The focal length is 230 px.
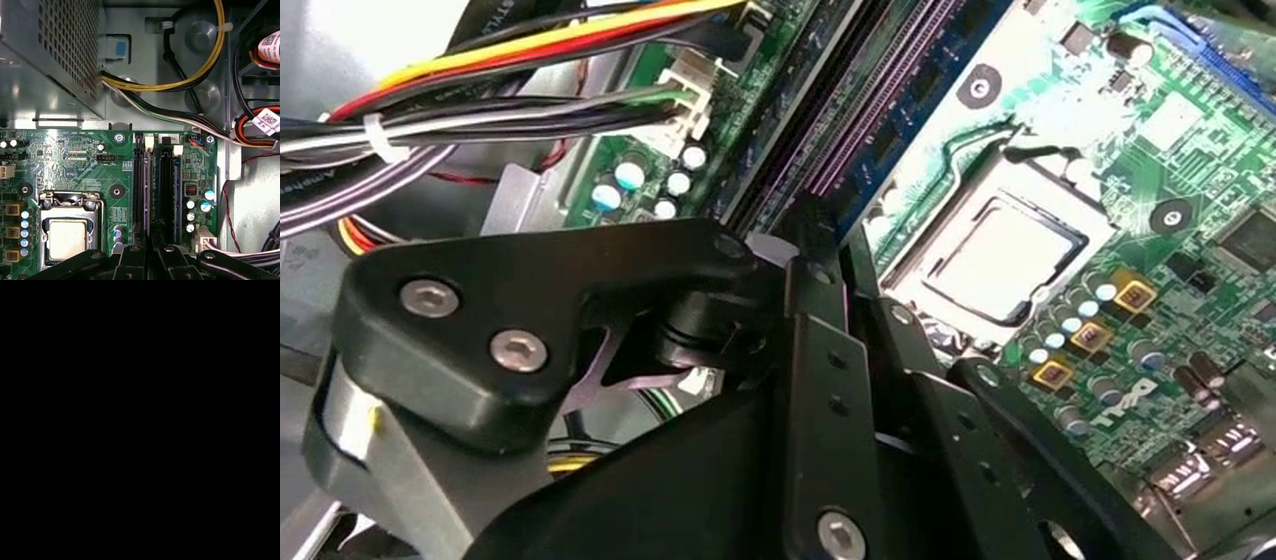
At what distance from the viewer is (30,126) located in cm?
19.1

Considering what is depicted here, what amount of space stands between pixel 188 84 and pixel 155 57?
0.182ft

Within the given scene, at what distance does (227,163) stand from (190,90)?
0.068 m

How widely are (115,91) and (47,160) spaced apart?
3.10 inches

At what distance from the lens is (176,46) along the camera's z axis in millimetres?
199

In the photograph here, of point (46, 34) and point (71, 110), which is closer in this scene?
point (46, 34)

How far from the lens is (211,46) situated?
19.9cm

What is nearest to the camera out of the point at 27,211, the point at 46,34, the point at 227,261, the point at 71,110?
the point at 46,34

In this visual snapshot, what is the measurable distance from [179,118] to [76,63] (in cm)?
10.1

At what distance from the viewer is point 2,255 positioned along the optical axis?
18.3 centimetres

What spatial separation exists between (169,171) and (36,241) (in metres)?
0.121

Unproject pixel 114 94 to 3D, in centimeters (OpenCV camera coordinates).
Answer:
(-2.2, -3.9, 19.7)

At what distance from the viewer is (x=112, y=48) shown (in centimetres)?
19.9

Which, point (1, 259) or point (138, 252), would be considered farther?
point (1, 259)

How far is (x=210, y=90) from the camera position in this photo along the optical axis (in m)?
0.198

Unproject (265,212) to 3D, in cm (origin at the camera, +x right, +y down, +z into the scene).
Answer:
(10.8, 6.3, 20.1)

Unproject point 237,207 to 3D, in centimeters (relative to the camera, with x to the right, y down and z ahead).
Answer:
(8.4, 5.8, 19.9)

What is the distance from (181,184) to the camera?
0.548 feet

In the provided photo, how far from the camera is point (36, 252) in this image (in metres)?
0.182

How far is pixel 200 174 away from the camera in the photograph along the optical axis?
0.185 m

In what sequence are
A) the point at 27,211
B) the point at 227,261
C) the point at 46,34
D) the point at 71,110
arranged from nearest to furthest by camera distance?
the point at 46,34, the point at 227,261, the point at 71,110, the point at 27,211

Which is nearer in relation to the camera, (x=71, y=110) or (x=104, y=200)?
(x=71, y=110)

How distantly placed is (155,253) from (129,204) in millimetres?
73
